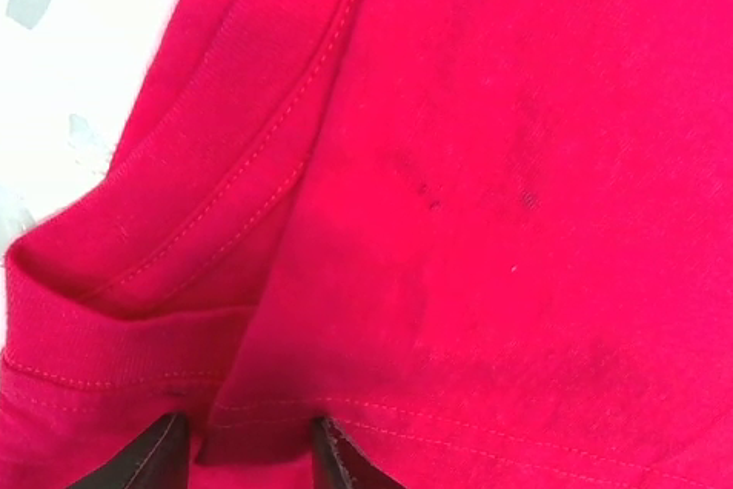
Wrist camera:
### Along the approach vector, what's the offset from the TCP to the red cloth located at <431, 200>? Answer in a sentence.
Measured along the approach axis, the fingertips are short of the red cloth located at <431, 200> by 2.4 cm.

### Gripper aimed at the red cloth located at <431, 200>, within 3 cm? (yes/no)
No

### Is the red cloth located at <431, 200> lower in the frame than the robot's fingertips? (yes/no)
No.

